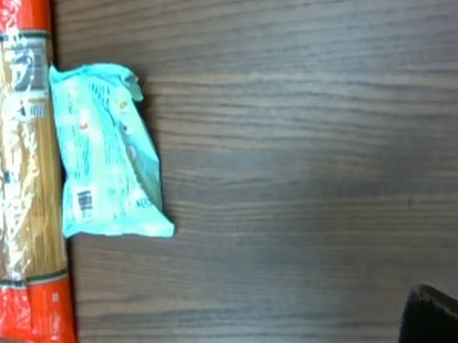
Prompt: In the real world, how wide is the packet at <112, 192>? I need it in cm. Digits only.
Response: 6.7

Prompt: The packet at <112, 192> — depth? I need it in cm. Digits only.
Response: 35.4

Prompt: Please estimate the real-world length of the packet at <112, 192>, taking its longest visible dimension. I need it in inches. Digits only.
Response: 4.9

